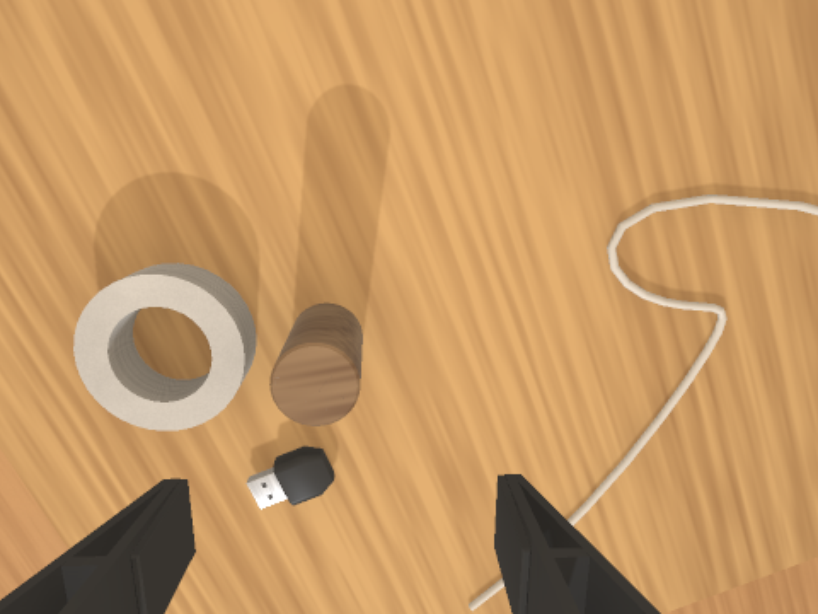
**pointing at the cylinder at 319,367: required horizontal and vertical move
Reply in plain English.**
1.0cm to the left and 1.7cm up should do it.

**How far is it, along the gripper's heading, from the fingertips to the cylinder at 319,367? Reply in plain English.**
Approximately 4.1cm.

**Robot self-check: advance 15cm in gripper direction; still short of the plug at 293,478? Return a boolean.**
false

